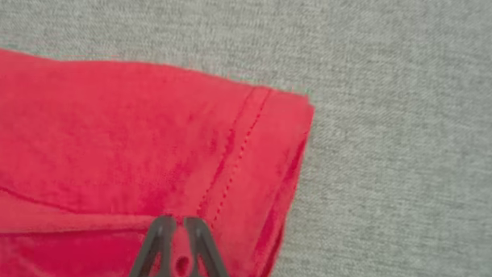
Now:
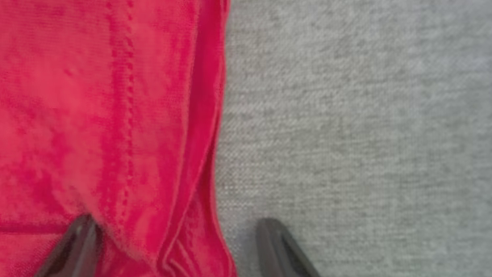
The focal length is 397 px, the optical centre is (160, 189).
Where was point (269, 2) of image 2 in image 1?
[323, 186]
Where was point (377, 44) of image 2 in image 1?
[391, 238]
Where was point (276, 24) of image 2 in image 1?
[324, 203]
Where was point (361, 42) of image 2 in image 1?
[381, 233]
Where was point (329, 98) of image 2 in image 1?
[350, 266]
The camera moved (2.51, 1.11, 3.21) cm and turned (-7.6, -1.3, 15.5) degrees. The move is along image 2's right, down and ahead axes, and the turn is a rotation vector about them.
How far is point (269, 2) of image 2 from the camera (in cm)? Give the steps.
Same point in image 1: (323, 186)
Lens distortion: small
Without the rotation = (323, 186) rotated by (7.6, 1.3, -15.5) degrees = (322, 87)
Shift in y = 87 - 2 = 85 px
Pixels from centre = 87 - 189 = -102 px
Depth = (focal length · move down - pixels from centre · move ahead) / shift = (397 · 1.11 - (-102) · 3.21) / 85 = (440.67 - (-327.42)) / 85 = 768.09 / 85 = 9.0 cm
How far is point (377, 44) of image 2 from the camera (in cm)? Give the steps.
Same point in image 1: (391, 238)
Lens distortion: small
Without the rotation = (391, 238) rotated by (7.6, 1.3, -15.5) degrees = (401, 120)
Shift in y = 120 - 44 = 76 px
Pixels from centre = 120 - 189 = -69 px
Depth = (focal length · move down - pixels from centre · move ahead) / shift = (397 · 1.11 - (-69) · 3.21) / 76 = (440.67 - (-221.49)) / 76 = 662.16 / 76 = 8.7 cm
